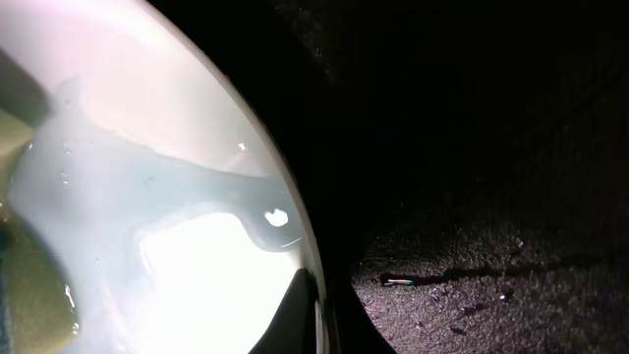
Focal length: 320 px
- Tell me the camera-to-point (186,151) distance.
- Approx. 9.8 cm.
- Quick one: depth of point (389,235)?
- Approx. 9.4 cm.
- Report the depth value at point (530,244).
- Approx. 8.5 cm.
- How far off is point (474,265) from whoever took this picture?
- Approx. 9.1 cm.
